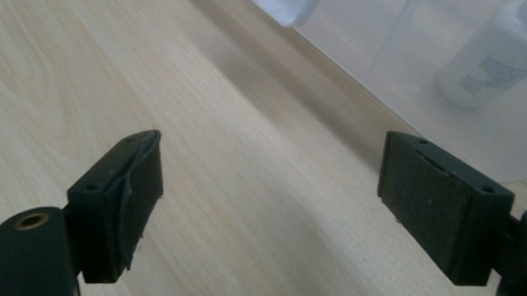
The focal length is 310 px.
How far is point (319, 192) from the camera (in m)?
0.153
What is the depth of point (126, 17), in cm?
20.5
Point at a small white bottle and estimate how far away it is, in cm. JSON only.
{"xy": [496, 59], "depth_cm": 13.8}
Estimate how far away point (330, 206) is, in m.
0.150
